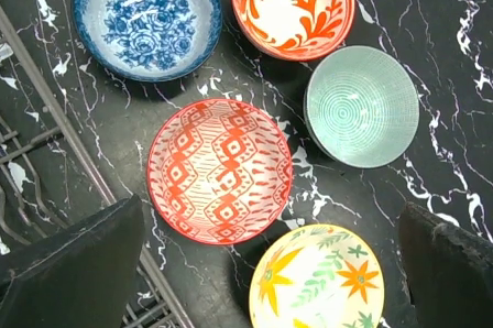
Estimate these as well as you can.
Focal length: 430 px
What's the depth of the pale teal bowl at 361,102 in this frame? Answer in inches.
16.5 inches or so.
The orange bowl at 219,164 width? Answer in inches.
It's about 4.6 inches across.
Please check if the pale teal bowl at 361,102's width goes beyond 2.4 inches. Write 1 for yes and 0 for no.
1
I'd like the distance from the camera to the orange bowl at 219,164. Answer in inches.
Approximately 15.0 inches.
